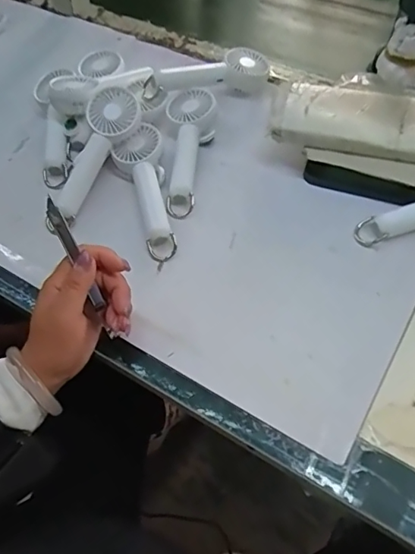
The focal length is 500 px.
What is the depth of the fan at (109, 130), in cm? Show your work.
Edges: (129, 89), (54, 202)
Actual span ≈ 14.7 cm
Apparent span = √((129 − 54)² + (202 − 89)²) = 136 px
Depth = focal length × actual span / apparent span = 500 × 14.7 / 136 = 54.0 cm
